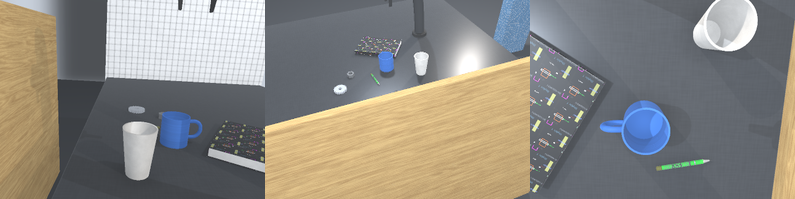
the cup at (726,24) depth (meters): 0.389
line length the cup at (726,24) to the point at (749,27) (meters): 0.059
sensor-to-point at (712,97) distance (meters): 0.433
distance camera to the mug at (642,128) (meters): 0.421
the pen at (681,164) depth value (meters): 0.435
camera range to the point at (608,113) (meters): 0.414
the point at (794,36) camera distance (meters): 0.965
depth margin the point at (612,146) over the point at (749,27) (meters): 0.087
